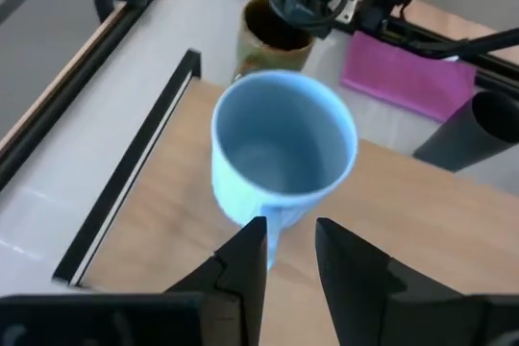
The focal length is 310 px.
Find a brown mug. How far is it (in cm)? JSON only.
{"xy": [273, 35], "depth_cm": 41.9}
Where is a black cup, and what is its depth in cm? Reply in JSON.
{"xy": [455, 143], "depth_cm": 40.2}
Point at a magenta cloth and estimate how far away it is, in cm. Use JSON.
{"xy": [425, 85], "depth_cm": 54.0}
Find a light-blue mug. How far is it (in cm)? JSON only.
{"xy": [284, 126], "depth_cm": 23.2}
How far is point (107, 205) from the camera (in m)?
0.211
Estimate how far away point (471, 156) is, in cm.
39.7
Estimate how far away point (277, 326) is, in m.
0.221
